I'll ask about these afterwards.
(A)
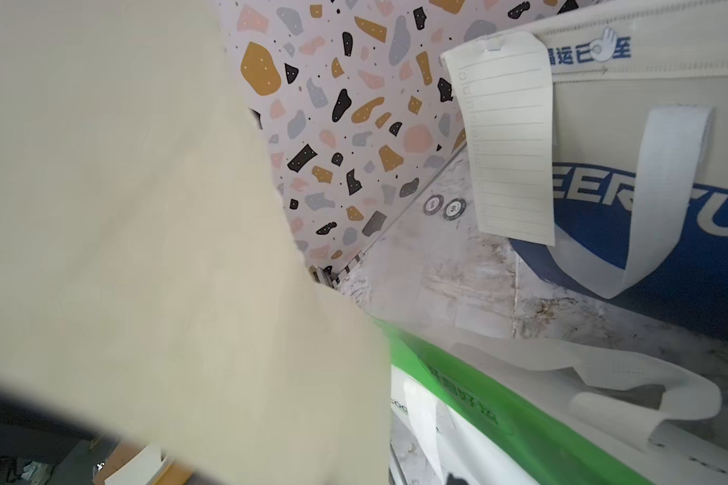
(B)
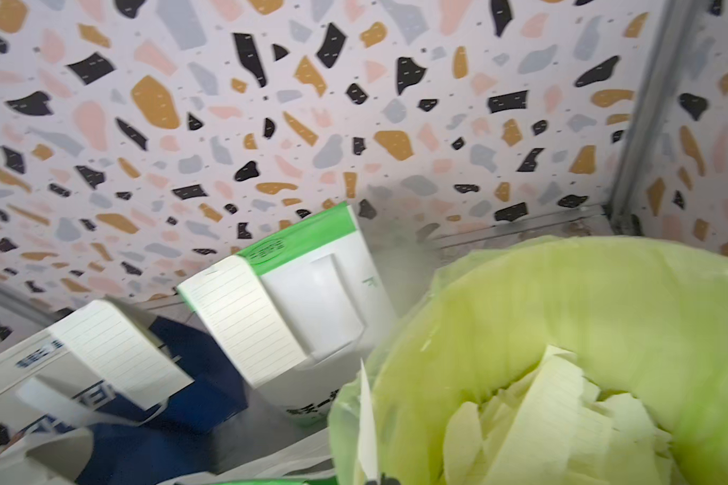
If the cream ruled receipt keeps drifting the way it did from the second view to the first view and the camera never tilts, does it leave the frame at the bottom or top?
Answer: top
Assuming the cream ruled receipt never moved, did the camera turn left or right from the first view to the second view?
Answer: right
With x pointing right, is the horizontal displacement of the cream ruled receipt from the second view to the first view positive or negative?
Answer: positive
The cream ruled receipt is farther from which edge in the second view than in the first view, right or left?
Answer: right
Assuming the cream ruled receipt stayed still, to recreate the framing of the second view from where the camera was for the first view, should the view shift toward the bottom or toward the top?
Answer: toward the top
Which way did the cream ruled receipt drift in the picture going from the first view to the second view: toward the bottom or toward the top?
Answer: toward the bottom
